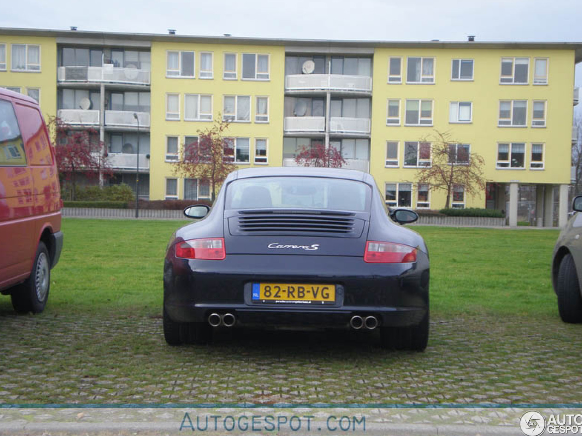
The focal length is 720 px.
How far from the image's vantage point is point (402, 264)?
5.13 meters

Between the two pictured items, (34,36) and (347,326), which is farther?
(34,36)

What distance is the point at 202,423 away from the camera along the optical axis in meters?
3.71

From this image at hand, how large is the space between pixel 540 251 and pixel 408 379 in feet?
52.5

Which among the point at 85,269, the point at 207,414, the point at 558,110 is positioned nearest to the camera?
the point at 207,414

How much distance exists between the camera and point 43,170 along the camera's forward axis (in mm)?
7618

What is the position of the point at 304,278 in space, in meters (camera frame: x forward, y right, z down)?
(5.01, 0.10, 0.42)

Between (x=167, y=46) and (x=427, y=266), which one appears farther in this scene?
(x=167, y=46)

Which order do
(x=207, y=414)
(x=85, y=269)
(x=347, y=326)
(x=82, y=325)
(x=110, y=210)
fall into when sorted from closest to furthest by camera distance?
(x=207, y=414), (x=347, y=326), (x=82, y=325), (x=85, y=269), (x=110, y=210)

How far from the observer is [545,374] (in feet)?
16.5

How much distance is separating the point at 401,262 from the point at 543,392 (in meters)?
1.27

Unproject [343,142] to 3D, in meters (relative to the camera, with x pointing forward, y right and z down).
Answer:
(51.22, 3.71, -5.36)

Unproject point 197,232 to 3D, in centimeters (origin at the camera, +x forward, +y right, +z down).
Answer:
(537, -70, 11)

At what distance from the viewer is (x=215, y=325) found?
5.13 m

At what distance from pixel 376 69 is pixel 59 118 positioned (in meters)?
21.6

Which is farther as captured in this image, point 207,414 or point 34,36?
point 34,36

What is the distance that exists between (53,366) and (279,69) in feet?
153

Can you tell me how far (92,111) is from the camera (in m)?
49.2

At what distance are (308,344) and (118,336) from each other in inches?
65.3

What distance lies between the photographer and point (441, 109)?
49.5 m

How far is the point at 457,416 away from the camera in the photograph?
12.7 ft

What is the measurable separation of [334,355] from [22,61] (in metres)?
49.2

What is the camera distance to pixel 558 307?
8093mm
